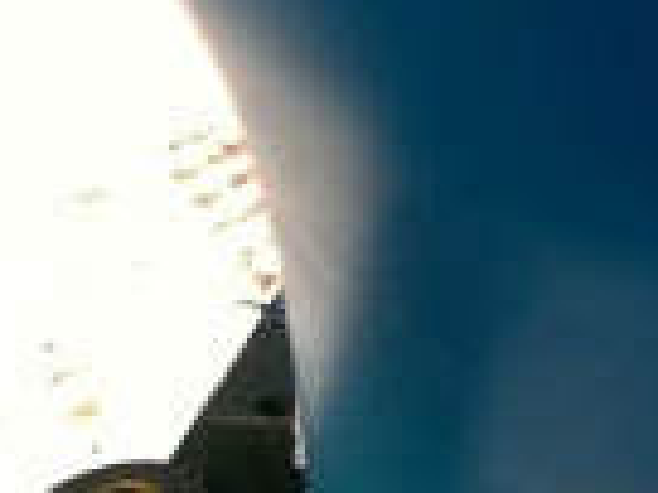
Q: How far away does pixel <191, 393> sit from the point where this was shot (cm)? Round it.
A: roughly 20 centimetres
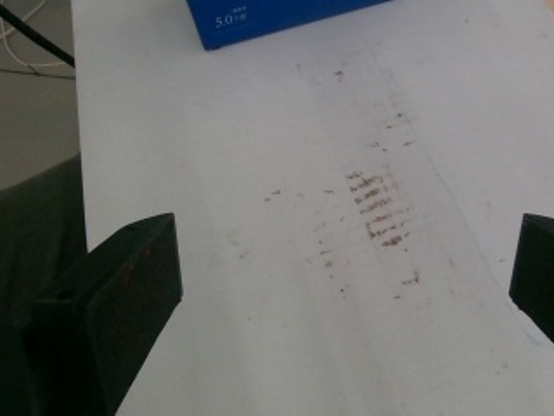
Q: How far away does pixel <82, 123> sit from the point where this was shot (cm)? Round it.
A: roughly 38 centimetres
